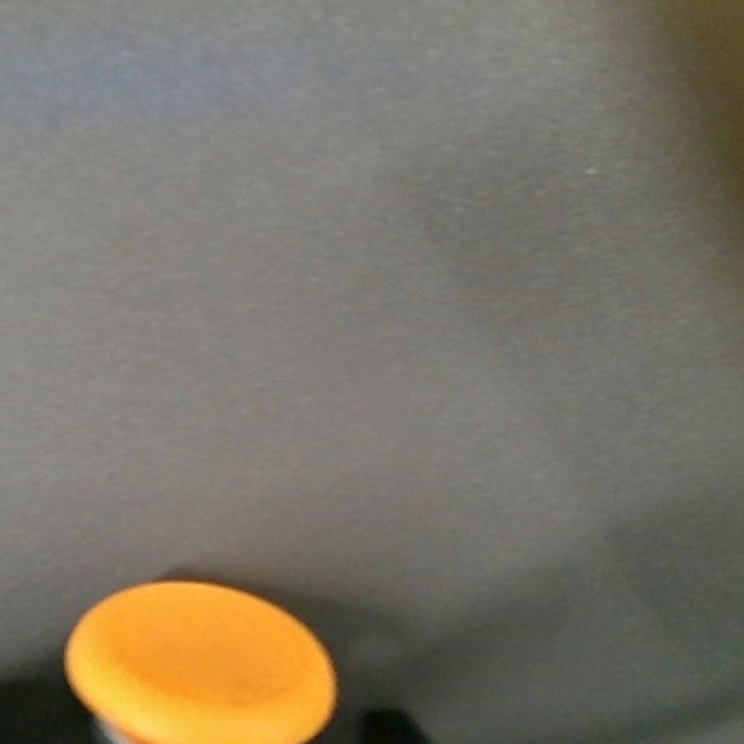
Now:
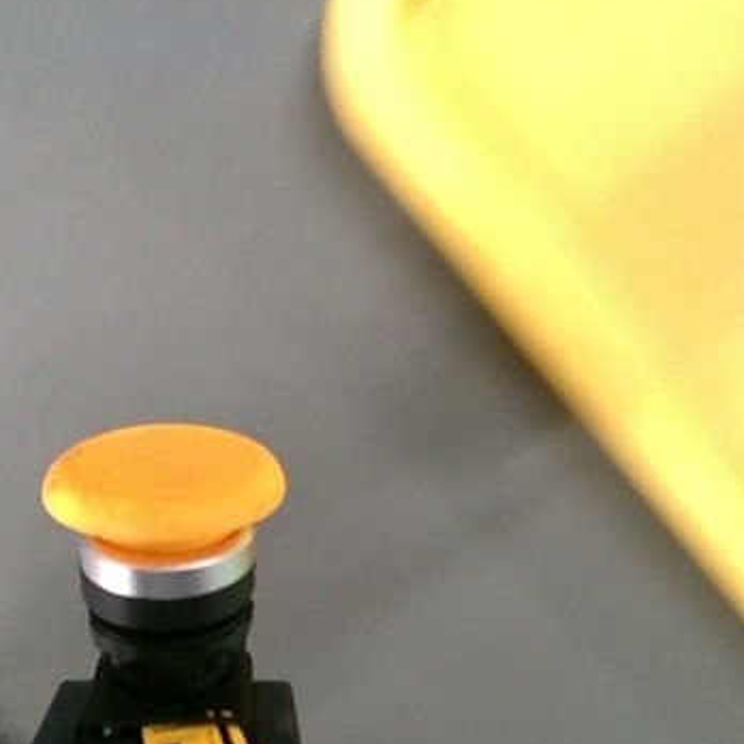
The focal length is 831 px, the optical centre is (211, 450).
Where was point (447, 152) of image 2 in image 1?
out of view
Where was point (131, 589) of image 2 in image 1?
moved
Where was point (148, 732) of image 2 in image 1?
moved
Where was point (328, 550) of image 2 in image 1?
out of view
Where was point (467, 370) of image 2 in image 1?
out of view
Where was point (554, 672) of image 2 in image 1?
[447, 443]
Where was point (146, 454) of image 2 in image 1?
moved
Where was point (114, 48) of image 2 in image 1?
out of view
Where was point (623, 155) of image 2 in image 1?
out of view
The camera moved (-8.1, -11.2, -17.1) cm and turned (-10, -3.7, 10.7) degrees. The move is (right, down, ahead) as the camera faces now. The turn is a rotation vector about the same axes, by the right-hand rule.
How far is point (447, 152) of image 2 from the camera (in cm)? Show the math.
Match in image 1: out of view, so can't triangulate
Depth ≈ 19.7 cm
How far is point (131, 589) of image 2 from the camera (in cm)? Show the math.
Match in image 1: it moved, so can't triangulate
Depth ≈ 13.0 cm
